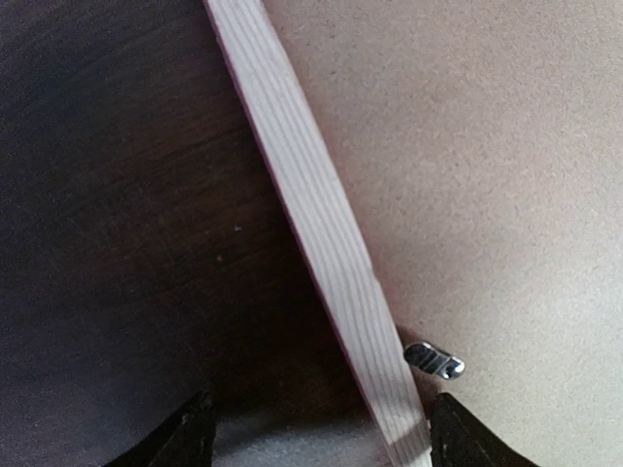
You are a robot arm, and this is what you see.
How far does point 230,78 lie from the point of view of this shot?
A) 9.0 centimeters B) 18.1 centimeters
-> A
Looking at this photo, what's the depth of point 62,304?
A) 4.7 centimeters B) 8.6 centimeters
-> B
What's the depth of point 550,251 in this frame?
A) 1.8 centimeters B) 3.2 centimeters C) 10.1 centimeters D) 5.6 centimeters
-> C
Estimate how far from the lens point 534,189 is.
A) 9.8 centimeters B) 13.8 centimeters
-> A
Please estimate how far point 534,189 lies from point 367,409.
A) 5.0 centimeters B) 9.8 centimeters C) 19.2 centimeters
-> B
